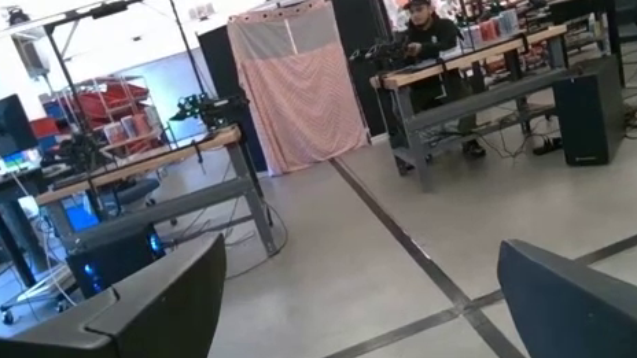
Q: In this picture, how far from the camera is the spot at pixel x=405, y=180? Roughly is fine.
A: 3.65m.
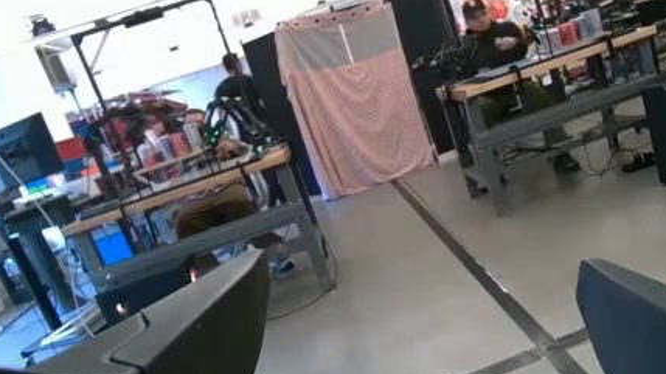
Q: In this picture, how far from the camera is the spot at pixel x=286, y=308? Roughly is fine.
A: 2.83m.
